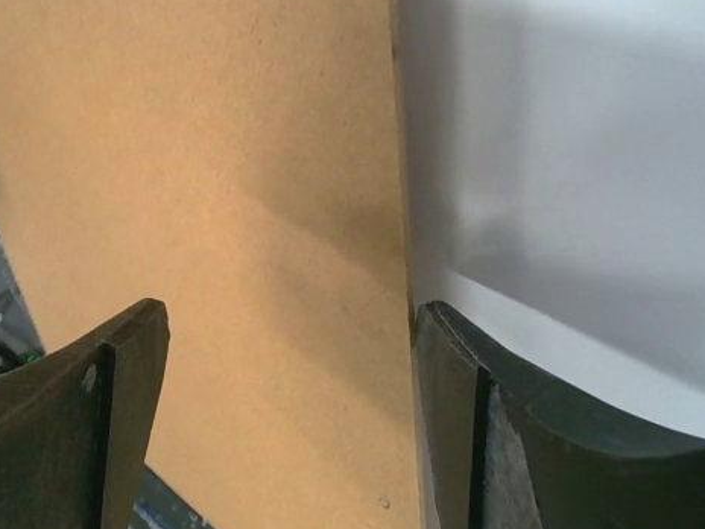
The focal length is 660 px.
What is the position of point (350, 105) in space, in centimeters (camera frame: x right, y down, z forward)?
(-0.1, -3.6, 15.0)

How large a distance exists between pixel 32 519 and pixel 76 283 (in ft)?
0.890

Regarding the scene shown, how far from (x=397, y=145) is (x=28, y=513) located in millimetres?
101

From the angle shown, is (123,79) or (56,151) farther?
(56,151)

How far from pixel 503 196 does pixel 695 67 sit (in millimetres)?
49

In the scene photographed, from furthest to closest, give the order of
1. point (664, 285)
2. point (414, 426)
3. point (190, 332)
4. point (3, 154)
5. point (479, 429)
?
1. point (3, 154)
2. point (190, 332)
3. point (414, 426)
4. point (664, 285)
5. point (479, 429)

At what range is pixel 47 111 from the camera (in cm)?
25.8

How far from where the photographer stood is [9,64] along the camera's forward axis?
261 mm

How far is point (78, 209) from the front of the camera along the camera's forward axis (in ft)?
0.924

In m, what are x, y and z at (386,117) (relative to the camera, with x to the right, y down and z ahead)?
(0.007, -0.032, 0.145)

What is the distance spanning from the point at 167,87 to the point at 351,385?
0.106m

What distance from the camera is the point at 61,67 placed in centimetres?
23.3

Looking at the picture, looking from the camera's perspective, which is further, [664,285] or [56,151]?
[56,151]

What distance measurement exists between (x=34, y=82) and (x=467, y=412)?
0.757 feet

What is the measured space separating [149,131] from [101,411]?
0.429 ft

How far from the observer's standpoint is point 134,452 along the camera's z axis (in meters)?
0.124

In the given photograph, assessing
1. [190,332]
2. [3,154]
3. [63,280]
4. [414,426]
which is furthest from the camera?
[63,280]

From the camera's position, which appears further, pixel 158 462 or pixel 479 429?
pixel 158 462

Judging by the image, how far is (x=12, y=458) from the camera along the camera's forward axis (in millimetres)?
74

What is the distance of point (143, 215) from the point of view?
0.243 m

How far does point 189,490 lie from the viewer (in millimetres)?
365

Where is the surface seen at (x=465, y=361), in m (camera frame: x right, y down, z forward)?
(0.017, 0.015, 0.104)

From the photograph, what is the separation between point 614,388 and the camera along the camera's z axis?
6.34 inches
